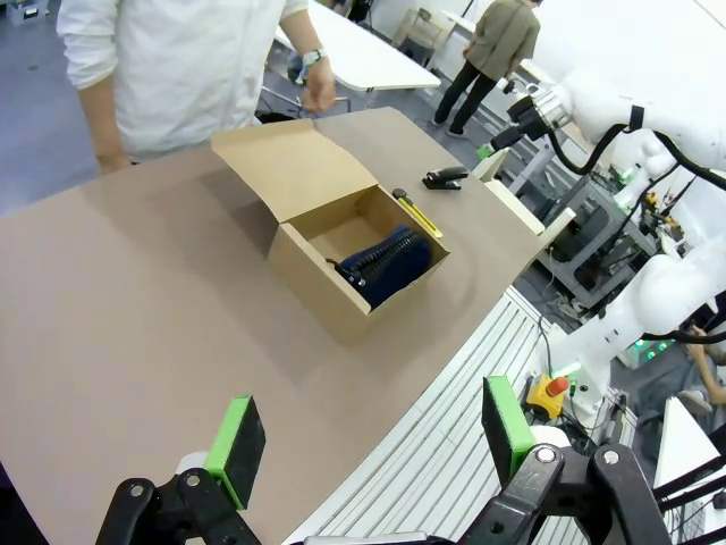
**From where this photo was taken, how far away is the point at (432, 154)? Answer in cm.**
108.4 centimetres, roughly.

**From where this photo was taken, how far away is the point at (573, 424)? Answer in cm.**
85.3 centimetres, roughly.

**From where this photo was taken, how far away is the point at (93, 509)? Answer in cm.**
32.3 centimetres, roughly.

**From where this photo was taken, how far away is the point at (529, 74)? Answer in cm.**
303.0 centimetres, roughly.

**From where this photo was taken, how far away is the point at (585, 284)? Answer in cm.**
265.0 centimetres, roughly.

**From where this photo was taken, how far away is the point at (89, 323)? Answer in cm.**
44.4 centimetres, roughly.

